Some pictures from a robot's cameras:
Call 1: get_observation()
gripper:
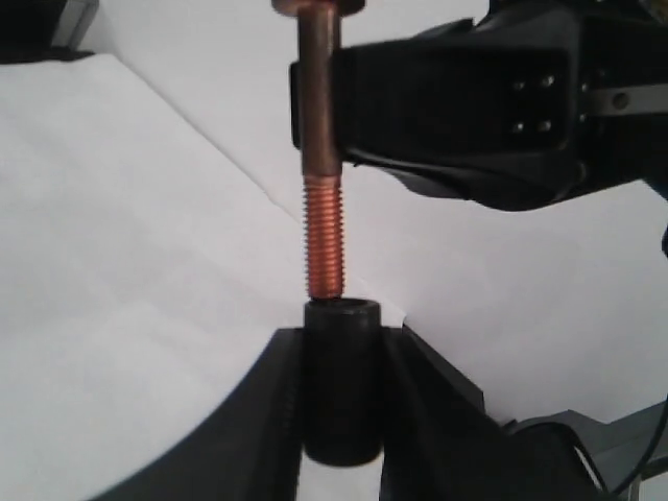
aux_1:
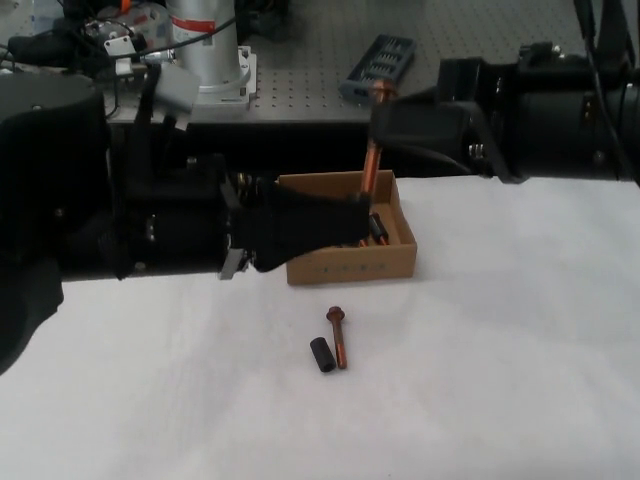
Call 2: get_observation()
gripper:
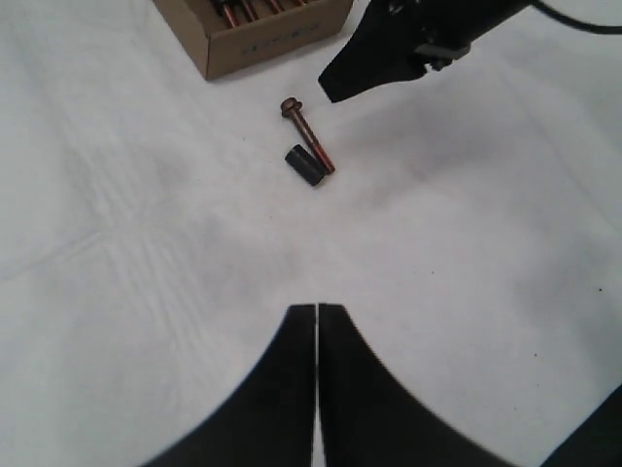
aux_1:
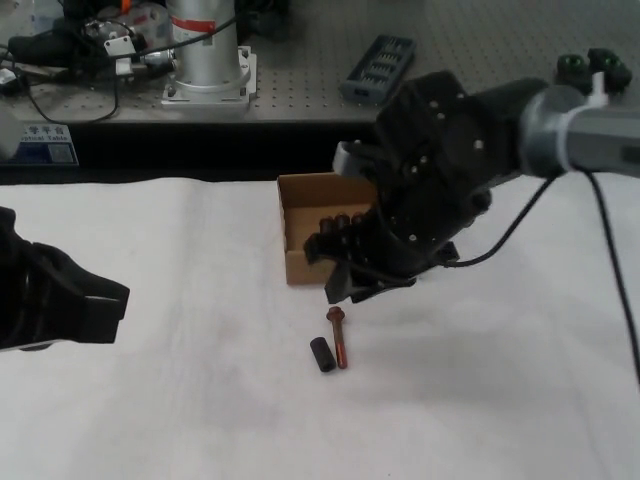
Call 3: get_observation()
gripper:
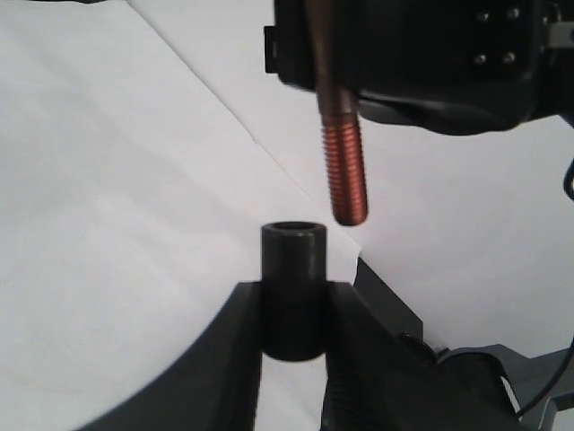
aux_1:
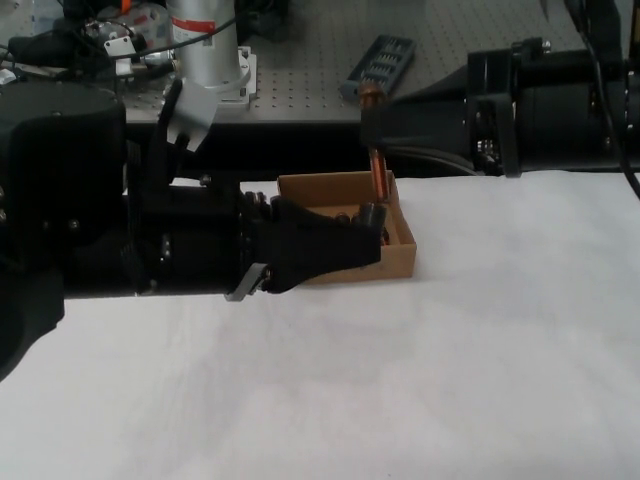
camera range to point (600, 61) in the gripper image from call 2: 22.0 inches
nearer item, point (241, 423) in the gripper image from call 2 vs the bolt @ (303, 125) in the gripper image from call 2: Point (241, 423) in the gripper image from call 2
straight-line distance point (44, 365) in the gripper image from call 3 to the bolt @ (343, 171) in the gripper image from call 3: 11.6 inches
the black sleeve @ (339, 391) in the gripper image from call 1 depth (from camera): 4.1 inches
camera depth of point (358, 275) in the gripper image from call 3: 27.4 inches
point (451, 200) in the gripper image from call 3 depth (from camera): 25.5 inches
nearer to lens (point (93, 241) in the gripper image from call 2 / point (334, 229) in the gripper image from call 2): Point (93, 241) in the gripper image from call 2
